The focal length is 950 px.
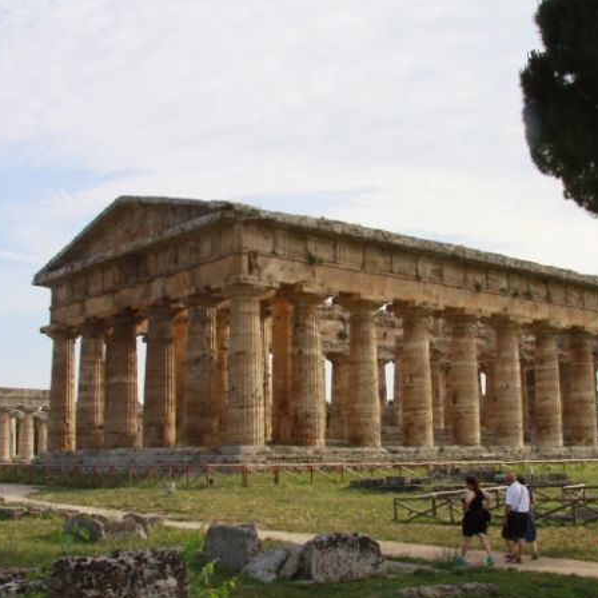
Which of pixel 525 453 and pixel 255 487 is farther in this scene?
pixel 525 453

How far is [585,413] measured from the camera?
144 ft

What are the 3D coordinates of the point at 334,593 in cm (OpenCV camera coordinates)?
(39, 326, 1045)

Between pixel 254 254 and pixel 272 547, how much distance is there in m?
19.5

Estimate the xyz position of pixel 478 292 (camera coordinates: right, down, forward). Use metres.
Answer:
(7.25, -0.24, 38.15)

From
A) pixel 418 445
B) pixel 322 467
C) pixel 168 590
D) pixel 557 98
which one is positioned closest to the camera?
pixel 168 590

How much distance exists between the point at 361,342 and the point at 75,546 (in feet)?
71.1

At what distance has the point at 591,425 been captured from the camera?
43815 mm

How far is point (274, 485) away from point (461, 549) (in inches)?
483

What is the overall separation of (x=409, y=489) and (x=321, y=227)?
11.6 metres

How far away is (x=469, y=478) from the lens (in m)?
13.5

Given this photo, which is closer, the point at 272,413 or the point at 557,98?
the point at 557,98

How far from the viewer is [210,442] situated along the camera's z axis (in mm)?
33560

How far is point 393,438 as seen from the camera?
47.9 m

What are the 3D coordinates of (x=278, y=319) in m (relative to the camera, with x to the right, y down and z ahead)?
(-0.80, 0.80, 36.77)

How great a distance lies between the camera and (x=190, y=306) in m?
33.9

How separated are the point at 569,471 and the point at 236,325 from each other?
12462mm

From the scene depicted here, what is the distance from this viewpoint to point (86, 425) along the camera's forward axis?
39.2m

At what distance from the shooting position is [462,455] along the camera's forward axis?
3581cm

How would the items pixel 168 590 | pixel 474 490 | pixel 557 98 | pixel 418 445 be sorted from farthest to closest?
pixel 418 445, pixel 557 98, pixel 474 490, pixel 168 590

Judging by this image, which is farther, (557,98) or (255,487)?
(255,487)

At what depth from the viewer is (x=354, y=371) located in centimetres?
3474

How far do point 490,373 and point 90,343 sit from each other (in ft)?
86.3
